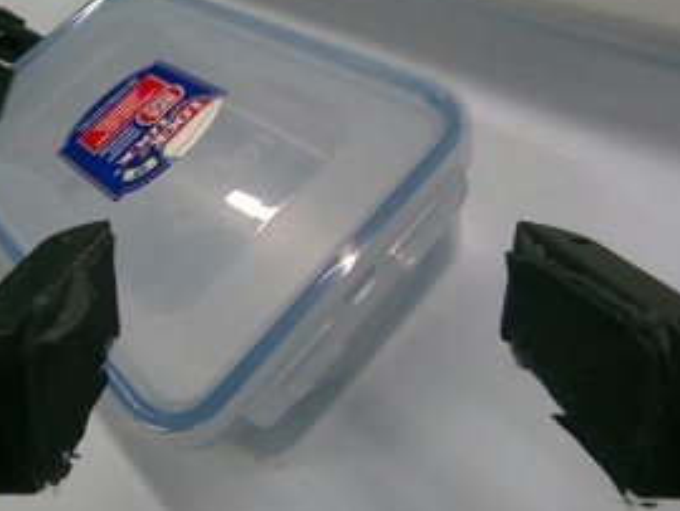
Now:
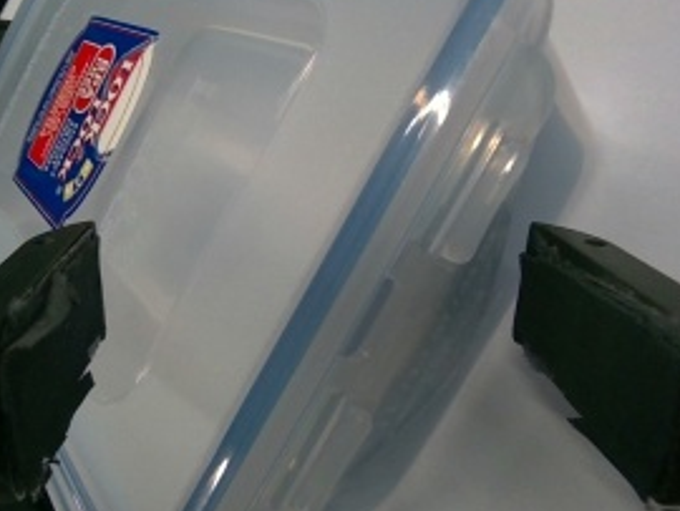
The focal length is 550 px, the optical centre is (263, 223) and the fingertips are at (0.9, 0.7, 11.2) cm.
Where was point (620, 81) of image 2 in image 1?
[479, 214]
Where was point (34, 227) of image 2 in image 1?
[83, 195]
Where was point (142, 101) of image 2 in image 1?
[207, 133]
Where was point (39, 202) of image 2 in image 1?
[92, 176]
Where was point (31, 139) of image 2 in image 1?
[83, 130]
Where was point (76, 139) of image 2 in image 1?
[139, 141]
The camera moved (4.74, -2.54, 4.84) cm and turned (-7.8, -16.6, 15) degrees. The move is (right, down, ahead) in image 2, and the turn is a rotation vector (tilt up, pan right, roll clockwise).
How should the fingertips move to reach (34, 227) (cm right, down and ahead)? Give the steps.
In image 1: (83, 195)
Lens distortion: small
Corrected for the turn = (83, 195) rotated by (7.8, 16.6, -15) degrees = (235, 148)
Parallax in x = 235 - 34 = 201 px
Pixels from centre = 235 - 263 = -28 px
Depth = (focal length * move right - pixels from centre * move ahead) / parallax = (550 * 4.74 - (-28) * 4.84) / 201 = (2607 - (-135.52)) / 201 = 2742.52 / 201 = 13.6 cm
Right of the camera = (x - centre x) * depth / focal length = (34 - 263) * 13.6 / 550 = -5.7 cm
Down from the camera = (y - centre y) * depth / focal length = (227 - 223) * 13.6 / 550 = 0.1 cm
Offset = (right, down, depth) - fingertips = (-5.7, 0.1, 13.6) - (0.9, 0.7, 11.2) = (-6.6, -0.6, 2.4) cm
Between the fingers? no
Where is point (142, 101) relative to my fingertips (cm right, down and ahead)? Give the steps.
In image 1: (207, 133)
Lens distortion: small
Corrected for the turn = (207, 133) rotated by (7.8, 16.6, -15) degrees = (334, 51)
Parallax in x = 334 - 142 = 192 px
Pixels from centre = 334 - 263 = 71 px
Depth = (focal length * move right - pixels from centre * move ahead) / parallax = (550 * 4.74 - 71 * 4.84) / 192 = (2607 - 343.64) / 192 = 2263.36 / 192 = 11.8 cm
Right of the camera = (x - centre x) * depth / focal length = (142 - 263) * 11.8 / 550 = -2.6 cm
Down from the camera = (y - centre y) * depth / focal length = (101 - 223) * 11.8 / 550 = -2.6 cm
Offset = (right, down, depth) - fingertips = (-2.6, -2.6, 11.8) - (0.9, 0.7, 11.2) = (-3.5, -3.3, 0.6) cm
Between the fingers? no
